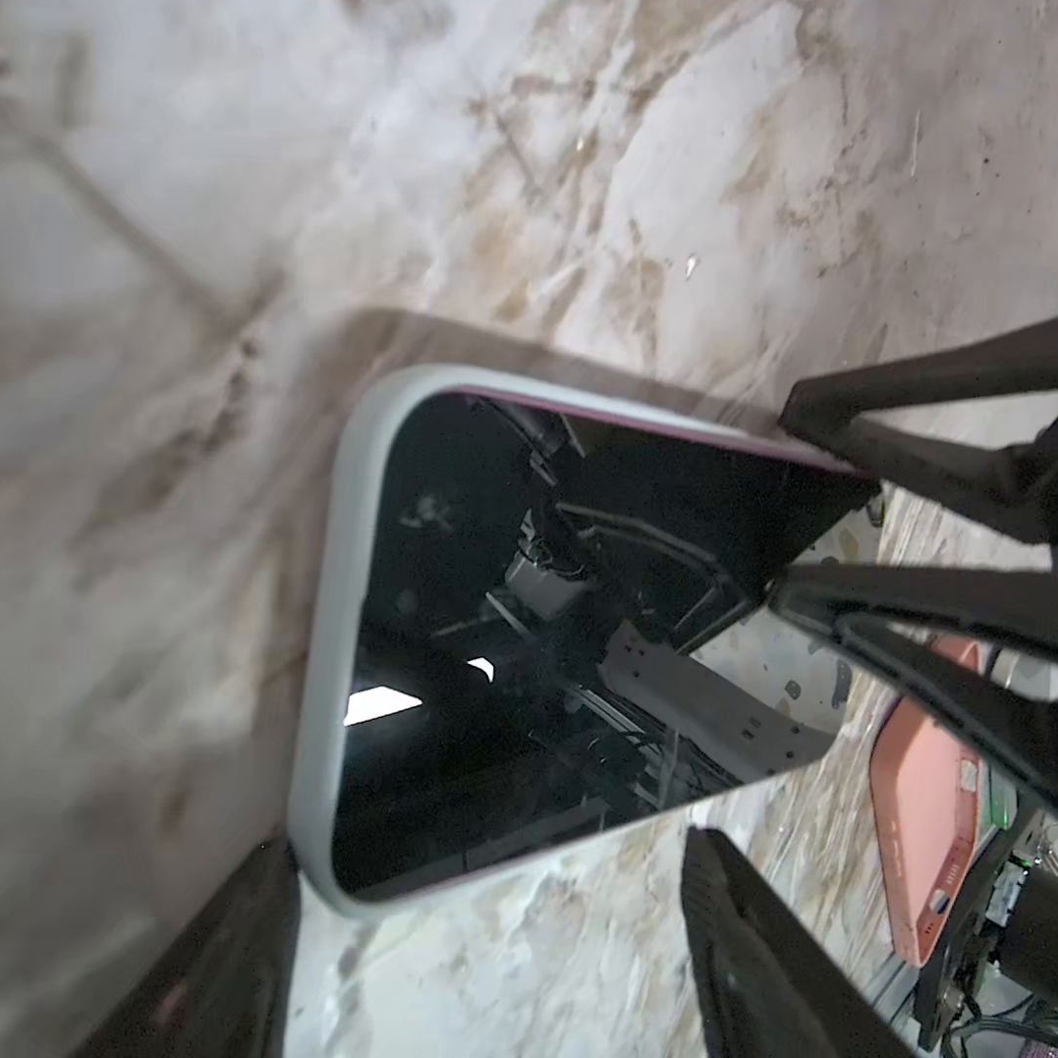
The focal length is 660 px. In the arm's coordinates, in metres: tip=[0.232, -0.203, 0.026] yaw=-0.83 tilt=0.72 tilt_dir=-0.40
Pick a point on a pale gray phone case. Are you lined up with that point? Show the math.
Pale gray phone case: at (335, 594)
Spot straight below the gripper: (434, 838)
Offset right in the picture ≈ -0.014 m
Offset up in the picture ≈ 0.038 m
Picture right, in the arm's axes = (cos(yaw), sin(yaw)) = (cos(-0.83), sin(-0.83)) = (0.675, -0.738)
Picture up, in the arm's axes = (-sin(yaw), cos(yaw)) = (0.738, 0.675)
Move = offset right · picture right + offset up · picture up = -0.014 · (0.675, -0.738) + 0.038 · (0.738, 0.675) = (0.019, 0.036) m
New position = tip + move = (0.232, -0.203) + (0.019, 0.036) = (0.251, -0.167) m
Distance to move = √(0.019² + 0.036²) = 0.041 m
Lined up (within 0.02 m)? 0.041 ≥ 0.02, so no
